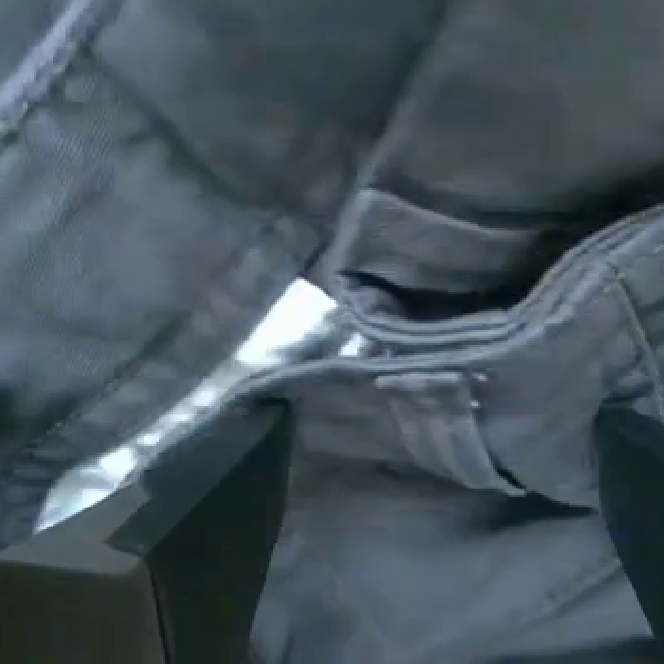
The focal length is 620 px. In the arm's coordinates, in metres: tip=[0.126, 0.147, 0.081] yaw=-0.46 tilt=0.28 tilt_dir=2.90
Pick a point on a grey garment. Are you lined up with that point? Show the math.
Grey garment: at (541, 361)
Where the gripper would land: (449, 435)
Error right in the image: about 0.015 m
Error up in the image: about 0.017 m
Image right, in the arm's axes = (cos(yaw), sin(yaw)) = (cos(-0.46), sin(-0.46)) = (0.896, -0.444)
Image up, in the arm's axes = (-sin(yaw), cos(yaw)) = (0.444, 0.896)
Move = error right * image right + error up * image up = 0.015 * (0.896, -0.444) + 0.017 * (0.444, 0.896) = (0.021, 0.009) m
Goal = tip + move = (0.126, 0.147) + (0.021, 0.009) = (0.147, 0.156) m
Distance to move = sqrt(0.021^2 + 0.009^2) = 0.023 m
Lined up (within 0.02 m)? 0.023 >= 0.02, so no
